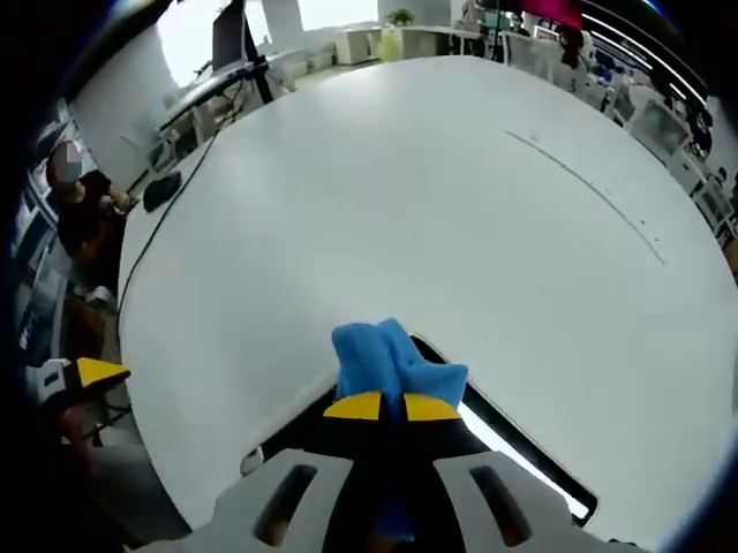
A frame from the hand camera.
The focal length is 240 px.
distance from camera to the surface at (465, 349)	0.143 m.
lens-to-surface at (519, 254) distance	0.172 m.
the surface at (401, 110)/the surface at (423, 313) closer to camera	The surface at (423, 313).
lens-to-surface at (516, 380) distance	0.130 m.
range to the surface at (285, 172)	0.243 m.
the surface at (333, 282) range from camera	0.173 m.
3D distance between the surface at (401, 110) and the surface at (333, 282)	0.293 m.
